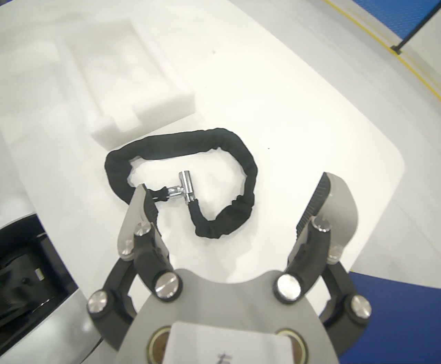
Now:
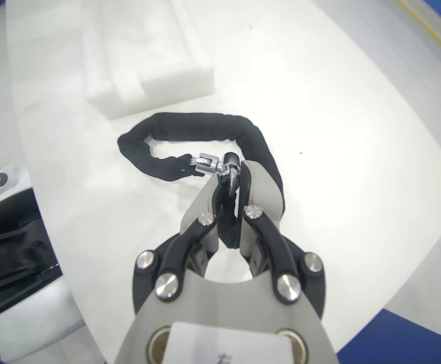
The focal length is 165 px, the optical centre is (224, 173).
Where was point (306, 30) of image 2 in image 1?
[260, 50]
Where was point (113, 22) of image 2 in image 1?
[91, 59]
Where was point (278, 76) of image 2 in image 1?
[244, 91]
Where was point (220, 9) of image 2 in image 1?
[186, 38]
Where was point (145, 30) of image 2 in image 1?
[124, 64]
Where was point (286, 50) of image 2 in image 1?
[247, 69]
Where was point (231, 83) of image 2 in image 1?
[207, 102]
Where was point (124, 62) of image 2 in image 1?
[111, 95]
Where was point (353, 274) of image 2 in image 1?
hidden
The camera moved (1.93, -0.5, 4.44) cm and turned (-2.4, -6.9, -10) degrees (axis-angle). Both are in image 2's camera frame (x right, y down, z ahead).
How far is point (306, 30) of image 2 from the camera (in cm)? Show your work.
Same point in image 1: (260, 50)
Lens distortion: too large to triangulate
Depth ≈ 30.0 cm
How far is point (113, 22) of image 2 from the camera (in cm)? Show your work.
Same point in image 1: (91, 59)
Lens distortion: too large to triangulate
Depth ≈ 26.1 cm
